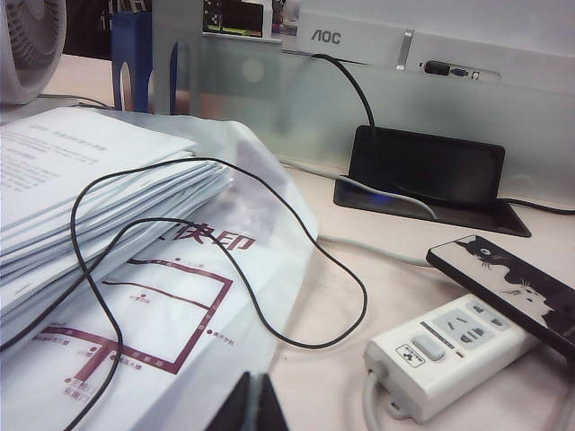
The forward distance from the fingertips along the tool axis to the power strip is 5.2 inches.
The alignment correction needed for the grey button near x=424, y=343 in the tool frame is 3.9 inches to the right and 5.6 inches down.
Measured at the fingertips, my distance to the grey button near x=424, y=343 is 9.0 inches.
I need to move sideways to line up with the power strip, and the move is 3.9 inches to the right.
